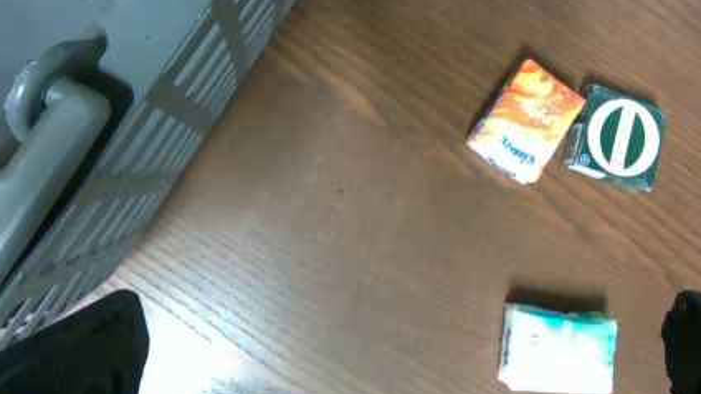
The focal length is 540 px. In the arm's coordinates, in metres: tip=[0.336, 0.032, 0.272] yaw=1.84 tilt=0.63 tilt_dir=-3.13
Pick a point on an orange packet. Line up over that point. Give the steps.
Orange packet: pixel (519, 131)
Going straight down, the gripper lands at: (321, 243)
Error right in the image: about 0.131 m
Error up in the image: about 0.078 m
Image right, in the arm's axes = (cos(yaw), sin(yaw)) = (cos(1.84), sin(1.84)) = (-0.266, 0.964)
Image up, in the arm's axes = (-sin(yaw), cos(yaw)) = (-0.964, -0.266)
Move = error right * image right + error up * image up = 0.131 * (-0.266, 0.964) + 0.078 * (-0.964, -0.266) = (-0.110, 0.106) m
Target = tip + move = (0.336, 0.032) + (-0.110, 0.106) = (0.226, 0.138) m
Distance to move = sqrt((-0.110)^2 + 0.106^2) = 0.153 m
Lined up before moving (within 0.02 m)? 0.153 >= 0.02, so no
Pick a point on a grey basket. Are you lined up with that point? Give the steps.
Grey basket: pixel (189, 14)
Going straight down, the gripper lands at: (321, 243)
Error right in the image: about -0.055 m
Error up in the image: about 0.083 m
Image right, in the arm's axes = (cos(yaw), sin(yaw)) = (cos(1.84), sin(1.84)) = (-0.266, 0.964)
Image up, in the arm's axes = (-sin(yaw), cos(yaw)) = (-0.964, -0.266)
Move = error right * image right + error up * image up = -0.055 * (-0.266, 0.964) + 0.083 * (-0.964, -0.266) = (-0.065, -0.075) m
Target = tip + move = (0.336, 0.032) + (-0.065, -0.075) = (0.271, -0.043) m
Distance to move = sqrt((-0.065)^2 + (-0.075)^2) = 0.099 m
Lined up (within 0.02 m)? 0.099 >= 0.02, so no
